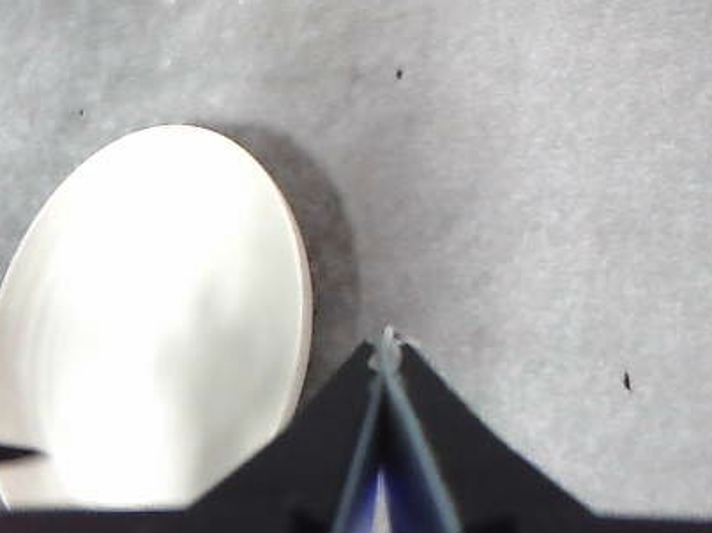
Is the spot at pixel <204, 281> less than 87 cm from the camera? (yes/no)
Yes
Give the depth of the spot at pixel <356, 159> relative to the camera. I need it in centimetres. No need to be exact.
The depth is 36 cm.
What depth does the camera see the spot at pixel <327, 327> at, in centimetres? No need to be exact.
Close to 35 cm.
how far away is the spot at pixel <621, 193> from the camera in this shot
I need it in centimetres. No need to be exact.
It's roughly 29 cm from the lens.
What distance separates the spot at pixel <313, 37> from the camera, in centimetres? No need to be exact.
Depth: 39 cm.
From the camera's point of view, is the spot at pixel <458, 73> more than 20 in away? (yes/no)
No
